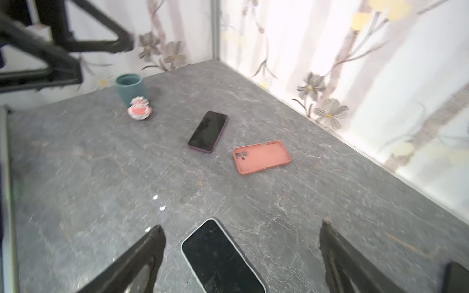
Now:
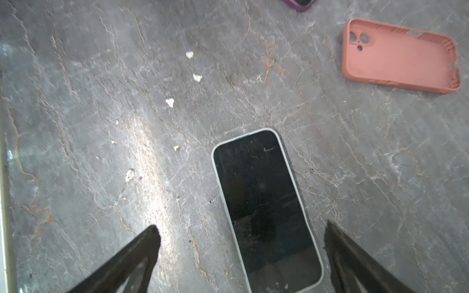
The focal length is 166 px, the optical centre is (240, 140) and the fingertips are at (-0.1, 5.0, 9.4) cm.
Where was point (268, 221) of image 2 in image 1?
[224, 274]
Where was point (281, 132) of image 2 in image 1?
[218, 217]
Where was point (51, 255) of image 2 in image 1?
out of view
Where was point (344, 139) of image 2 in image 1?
[252, 206]
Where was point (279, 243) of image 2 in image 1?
[235, 285]
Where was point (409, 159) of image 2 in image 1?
[287, 201]
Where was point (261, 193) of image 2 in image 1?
[215, 258]
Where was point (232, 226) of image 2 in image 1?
[204, 291]
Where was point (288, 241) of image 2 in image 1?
[239, 281]
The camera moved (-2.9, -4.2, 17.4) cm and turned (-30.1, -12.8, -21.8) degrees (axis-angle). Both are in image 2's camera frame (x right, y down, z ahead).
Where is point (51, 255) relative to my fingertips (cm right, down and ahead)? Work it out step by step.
Match in image 1: out of view, so can't triangulate
Depth by eye ≈ 15.4 cm
Right of the camera ≈ -17.6 cm
Down from the camera ≈ 10.0 cm
Offset = (right, down, depth) - fingertips = (-17.6, 10.0, 15.4) - (-0.1, 5.0, 9.4) = (-17.5, 5.0, 6.0) cm
Between the fingers? no
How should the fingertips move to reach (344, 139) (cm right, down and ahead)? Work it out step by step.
Match in image 1: (252, 206)
Lens distortion: small
With the camera's turn undone = (252, 206) rotated by (30.1, 12.8, 21.8) degrees = (280, 124)
Shift in x = 280 - 344 = -64 px
Pixels from centre = 280 - 240 = 40 px
Depth = (focal length * move right - pixels from centre * move ahead) / shift = (166 * (-2.9) - 40 * 17.4) / (-64) = (-481.4 - 696) / (-64) = -1177.4 / (-64) = 18.4 cm
Right of the camera = (x - centre x) * depth / focal length = (344 - 240) * 18.4 / 166 = 11.5 cm
Down from the camera = (y - centre y) * depth / focal length = (139 - 140) * 18.4 / 166 = -0.1 cm
Offset = (right, down, depth) - fingertips = (11.5, -0.1, 18.4) - (-0.1, 5.0, 9.4) = (11.6, -5.1, 9.0) cm
Between the fingers? no
